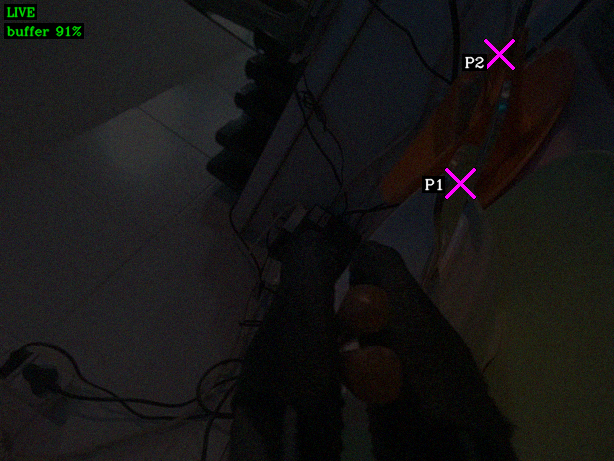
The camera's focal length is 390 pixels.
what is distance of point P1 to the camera approximately 15.4 centimeters
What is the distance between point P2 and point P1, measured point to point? approximately 20.6 centimeters
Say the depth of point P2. approximately 29.7 centimeters
